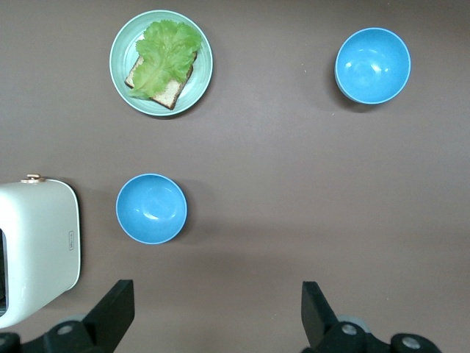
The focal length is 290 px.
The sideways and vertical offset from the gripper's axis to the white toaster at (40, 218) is 32.3 centimetres to the left and 3.1 centimetres down.
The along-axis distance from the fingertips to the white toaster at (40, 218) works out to 30.9 centimetres.
